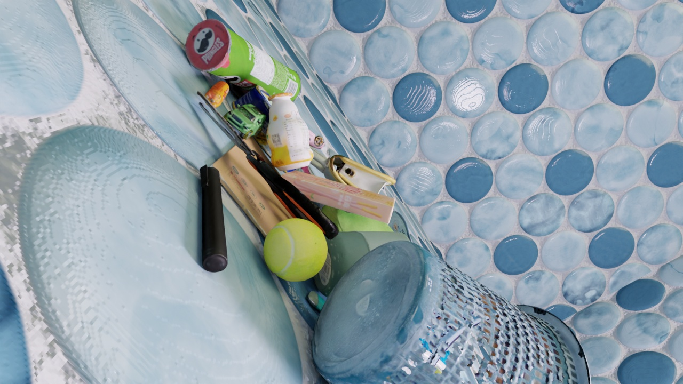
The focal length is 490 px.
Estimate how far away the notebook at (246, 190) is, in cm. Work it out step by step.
Edges: (223, 155), (275, 224)
Real span across the line of sight ≈ 11.2 cm
Apparent span = √((275 − 223)² + (224 − 155)²) = 86 px
Distance from the camera = focal length × real span / apparent span = 490 × 11.2 / 86 = 63.8 cm
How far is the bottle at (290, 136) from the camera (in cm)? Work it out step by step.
Edges: (280, 93), (296, 169)
Real span across the line of sight ≈ 11.2 cm
Apparent span = √((296 − 280)² + (169 − 93)²) = 78 px
Distance from the camera = focal length × real span / apparent span = 490 × 11.2 / 78 = 70.4 cm
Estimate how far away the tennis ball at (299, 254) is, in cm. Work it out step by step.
Edges: (263, 250), (327, 250)
Real span across the line of sight ≈ 6.6 cm
Apparent span = 327 − 263 = 64 px
Distance from the camera = focal length × real span / apparent span = 490 × 6.6 / 64 = 50.5 cm
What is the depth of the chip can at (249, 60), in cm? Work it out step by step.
Edges: (190, 31), (294, 100)
Real span across the line of sight ≈ 19.7 cm
Apparent span = √((294 − 190)² + (100 − 31)²) = 125 px
Distance from the camera = focal length × real span / apparent span = 490 × 19.7 / 125 = 77.2 cm
